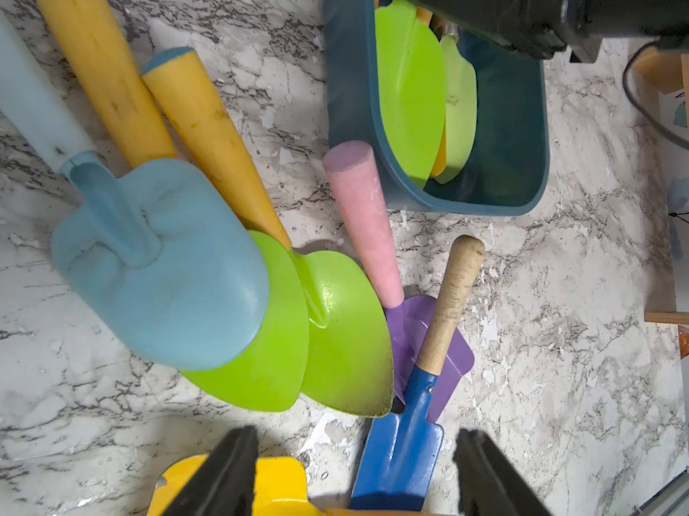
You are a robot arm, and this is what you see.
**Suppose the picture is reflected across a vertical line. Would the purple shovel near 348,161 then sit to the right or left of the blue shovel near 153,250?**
left

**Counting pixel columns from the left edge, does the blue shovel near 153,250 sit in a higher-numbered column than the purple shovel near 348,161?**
no

